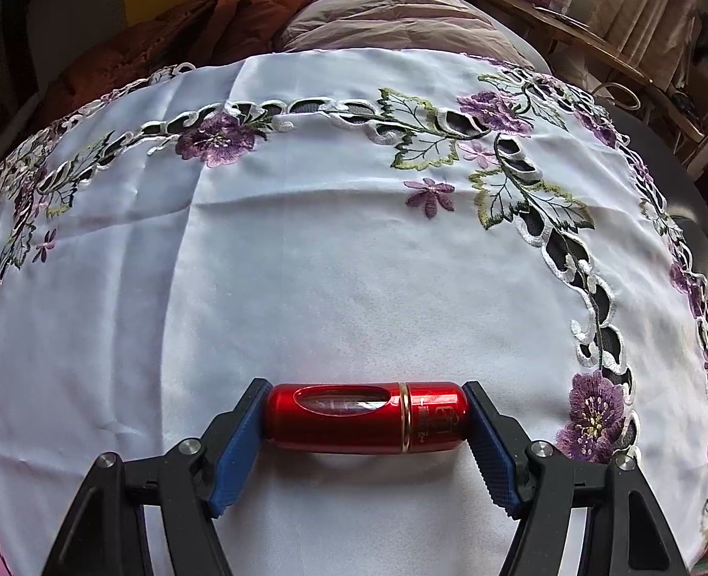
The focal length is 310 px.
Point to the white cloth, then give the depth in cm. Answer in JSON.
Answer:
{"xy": [342, 261], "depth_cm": 14.3}

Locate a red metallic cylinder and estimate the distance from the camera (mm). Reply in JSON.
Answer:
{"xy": [368, 421], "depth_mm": 93}

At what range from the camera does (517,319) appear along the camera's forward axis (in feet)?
0.438

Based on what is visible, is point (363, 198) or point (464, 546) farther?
point (363, 198)

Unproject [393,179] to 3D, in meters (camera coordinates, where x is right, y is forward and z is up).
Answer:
(0.021, 0.165, 0.060)

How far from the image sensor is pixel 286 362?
0.122 metres

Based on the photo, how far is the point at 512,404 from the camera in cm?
11.6

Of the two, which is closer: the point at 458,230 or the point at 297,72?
the point at 458,230

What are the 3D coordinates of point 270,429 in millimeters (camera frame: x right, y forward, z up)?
(-29, 96, -48)

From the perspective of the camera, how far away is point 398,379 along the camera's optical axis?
0.121m

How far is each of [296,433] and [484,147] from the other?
0.201 meters

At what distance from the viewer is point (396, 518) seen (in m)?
0.095

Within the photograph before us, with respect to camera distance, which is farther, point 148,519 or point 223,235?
point 223,235

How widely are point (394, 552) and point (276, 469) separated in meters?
0.057

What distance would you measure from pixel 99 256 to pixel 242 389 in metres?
0.123

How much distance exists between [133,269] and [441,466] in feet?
0.568

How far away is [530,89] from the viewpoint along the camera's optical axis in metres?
0.235

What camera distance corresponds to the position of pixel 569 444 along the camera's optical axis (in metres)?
0.105

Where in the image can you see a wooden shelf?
[571, 32]

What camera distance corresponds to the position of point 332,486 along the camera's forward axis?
3.96 inches

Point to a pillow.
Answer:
[393, 22]
